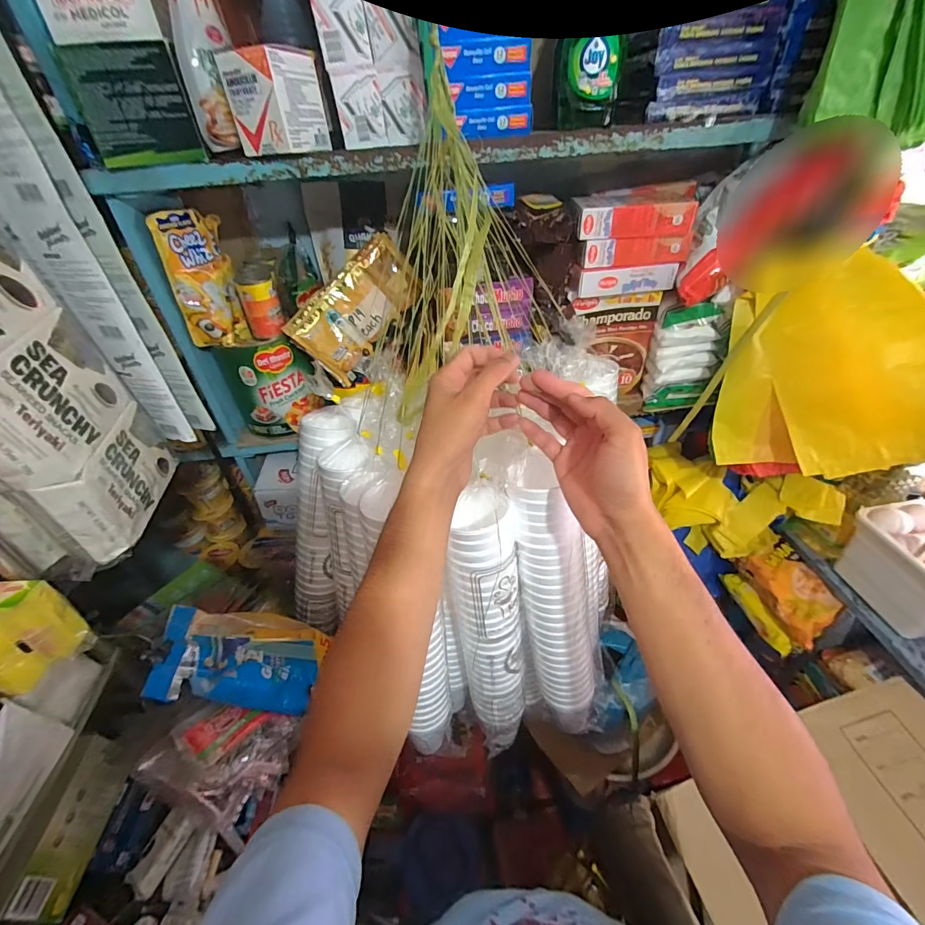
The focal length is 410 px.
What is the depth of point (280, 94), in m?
0.44
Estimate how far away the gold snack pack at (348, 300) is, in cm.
64.1
